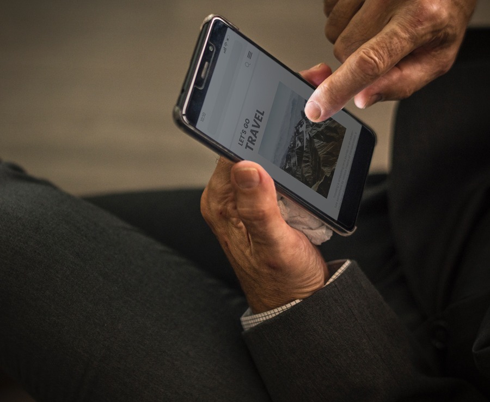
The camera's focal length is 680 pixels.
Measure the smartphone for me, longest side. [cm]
14.9
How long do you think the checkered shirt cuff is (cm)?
8.4
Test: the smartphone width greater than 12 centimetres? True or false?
False.
